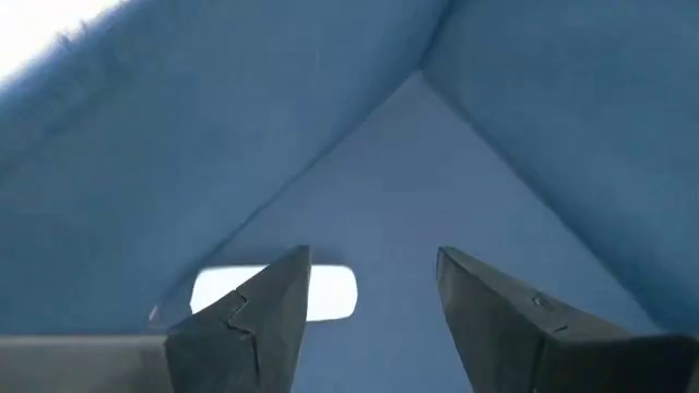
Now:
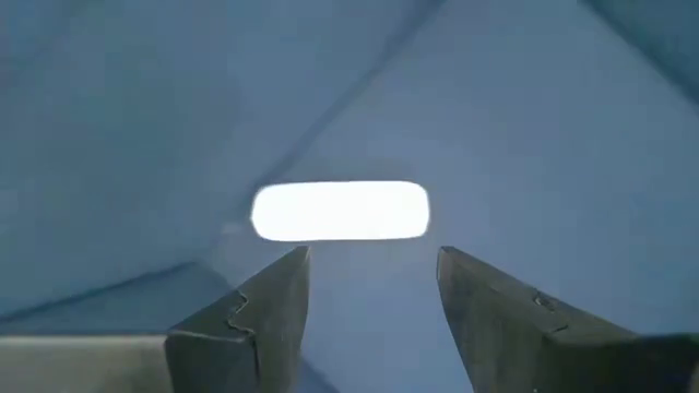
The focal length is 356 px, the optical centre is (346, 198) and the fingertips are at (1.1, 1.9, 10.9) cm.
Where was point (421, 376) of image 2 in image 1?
out of view
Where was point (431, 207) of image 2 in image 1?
[358, 285]
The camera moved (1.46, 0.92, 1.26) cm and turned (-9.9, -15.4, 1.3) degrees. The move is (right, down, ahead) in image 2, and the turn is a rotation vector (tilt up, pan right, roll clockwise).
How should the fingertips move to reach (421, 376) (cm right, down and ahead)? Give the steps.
Same point in image 1: out of view, so can't triangulate
Estimated depth: about 19.2 cm
Right of the camera = (x - centre x) * depth / focal length = (421 - 346) * 19.2 / 356 = 4.0 cm
Down from the camera = (y - centre y) * depth / focal length = (376 - 198) * 19.2 / 356 = 9.6 cm
Offset = (right, down, depth) - fingertips = (4.0, 9.6, 19.2) - (1.1, 1.9, 10.9) = (2.9, 7.7, 8.3) cm
Is that point where the fingertips would close? no
